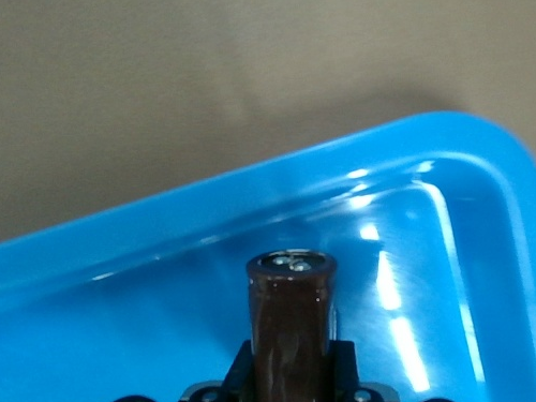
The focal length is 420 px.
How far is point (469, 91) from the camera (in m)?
0.15
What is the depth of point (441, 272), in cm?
16.1
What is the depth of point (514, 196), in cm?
12.7
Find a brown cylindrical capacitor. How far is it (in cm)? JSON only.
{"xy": [292, 337], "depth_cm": 12.8}
